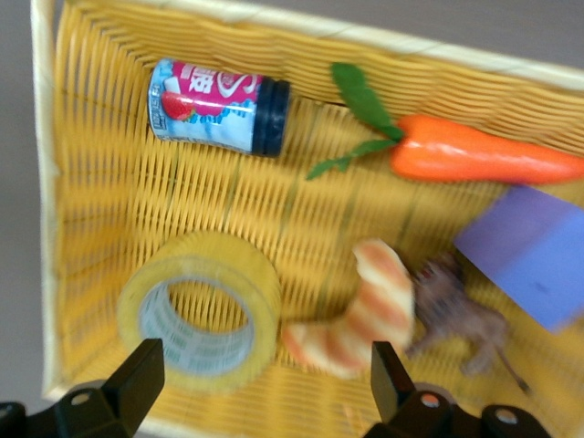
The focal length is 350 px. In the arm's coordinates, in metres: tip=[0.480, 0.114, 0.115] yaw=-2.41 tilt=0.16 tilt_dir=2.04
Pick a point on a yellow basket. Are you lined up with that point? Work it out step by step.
Yellow basket: at (124, 191)
Spot straight below the gripper: (285, 256)
Offset right in the picture ≈ -0.119 m
Offset up in the picture ≈ 0.053 m
Picture right, in the arm's axes = (cos(yaw), sin(yaw)) = (cos(-2.41), sin(-2.41)) = (-0.744, -0.668)
Picture up, in the arm's axes = (-sin(yaw), cos(yaw)) = (0.668, -0.744)
Move = offset right * picture right + offset up * picture up = -0.119 * (-0.744, -0.668) + 0.053 * (0.668, -0.744) = (0.124, 0.040) m
Goal = tip + move = (0.480, 0.114) + (0.124, 0.040) = (0.604, 0.154) m
Length of the move = sqrt(0.124^2 + 0.040^2) = 0.130 m
Lined up (within 0.02 m)? 0.130 >= 0.02, so no
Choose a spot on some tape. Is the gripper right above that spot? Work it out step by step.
Tape: at (205, 360)
Spot straight below the gripper: (285, 256)
Offset right in the picture ≈ -0.061 m
Offset up in the picture ≈ -0.076 m
Picture right, in the arm's axes = (cos(yaw), sin(yaw)) = (cos(-2.41), sin(-2.41)) = (-0.744, -0.668)
Picture up, in the arm's axes = (-sin(yaw), cos(yaw)) = (0.668, -0.744)
Move = offset right * picture right + offset up * picture up = -0.061 * (-0.744, -0.668) + (-0.076) * (0.668, -0.744) = (-0.005, 0.097) m
Goal = tip + move = (0.480, 0.114) + (-0.005, 0.097) = (0.475, 0.211) m
Length of the move = sqrt((-0.005)^2 + 0.097^2) = 0.097 m
Lined up (within 0.02 m)? 0.097 >= 0.02, so no
